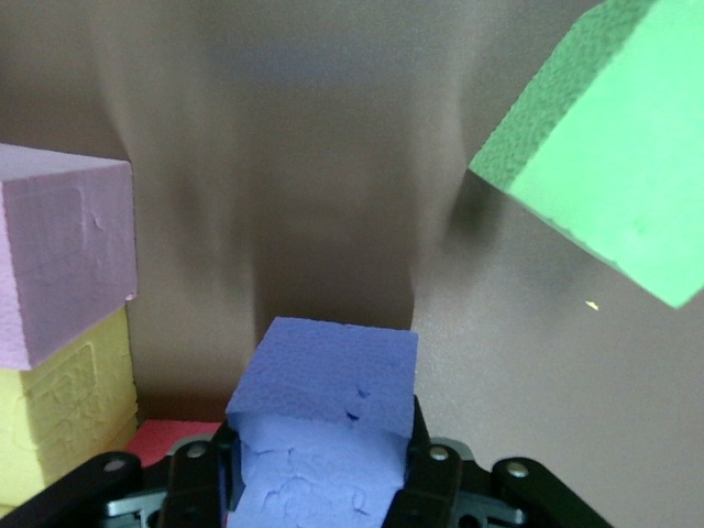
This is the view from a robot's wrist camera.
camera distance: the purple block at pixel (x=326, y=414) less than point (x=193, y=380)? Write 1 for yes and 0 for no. 1
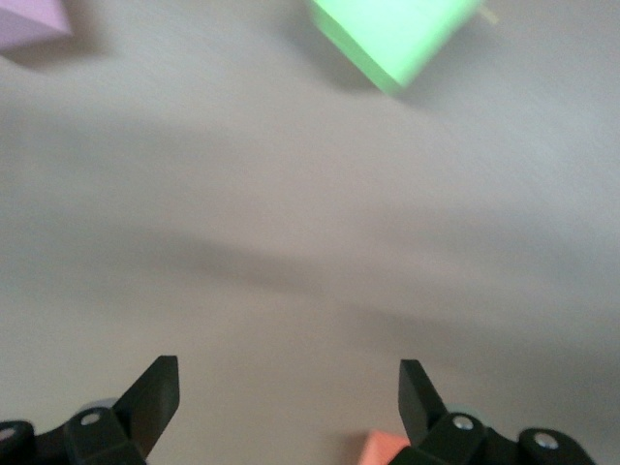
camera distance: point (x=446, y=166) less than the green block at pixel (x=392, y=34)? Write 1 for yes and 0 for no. 0
